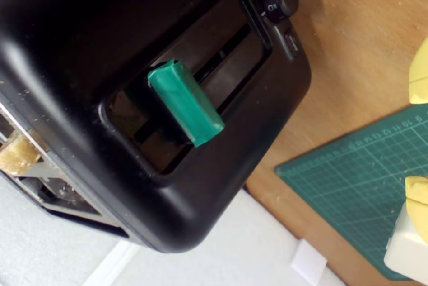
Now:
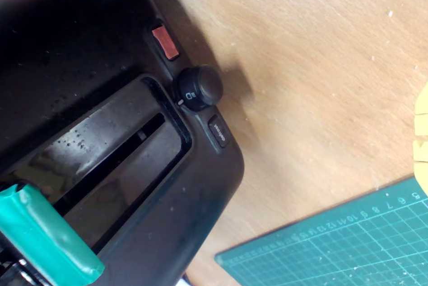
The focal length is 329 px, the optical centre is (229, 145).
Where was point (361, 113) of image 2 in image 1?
[425, 21]
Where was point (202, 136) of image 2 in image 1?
[279, 45]
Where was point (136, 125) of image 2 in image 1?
[231, 31]
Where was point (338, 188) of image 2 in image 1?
[396, 96]
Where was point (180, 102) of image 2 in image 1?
[263, 13]
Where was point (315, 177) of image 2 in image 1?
[376, 87]
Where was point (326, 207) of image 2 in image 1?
[383, 115]
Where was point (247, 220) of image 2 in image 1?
[307, 133]
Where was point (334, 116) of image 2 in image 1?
[399, 25]
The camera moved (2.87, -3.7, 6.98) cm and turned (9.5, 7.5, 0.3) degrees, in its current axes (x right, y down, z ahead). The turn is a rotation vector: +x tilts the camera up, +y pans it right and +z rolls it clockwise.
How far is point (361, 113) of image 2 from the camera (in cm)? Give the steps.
Same point in image 1: (425, 21)
Lens distortion: small
With the camera's turn undone = (425, 21) rotated by (-9.5, -7.5, -0.3) degrees = (363, 85)
Parallax in y = 85 - 113 = -28 px
Pixels from centre = 85 - 145 = -60 px
Depth = (focal length * move down - pixels from centre * move ahead) / parallax = (329 * (-3.7) - (-60) * 6.98) / (-28) = (-1217.3 - (-418.8)) / (-28) = -798.5 / (-28) = 28.5 cm
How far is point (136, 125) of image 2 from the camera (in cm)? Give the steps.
Same point in image 1: (231, 31)
Lens distortion: small
With the camera's turn undone = (231, 31) rotated by (-9.5, -7.5, -0.3) degrees = (188, 89)
Parallax in x = 188 - 136 = 52 px
Pixels from centre = 188 - 229 = -41 px
Depth = (focal length * move right - pixels from centre * move ahead) / parallax = (329 * 2.87 - (-41) * 6.98) / 52 = (944.23 - (-286.18)) / 52 = 1230.41 / 52 = 23.7 cm
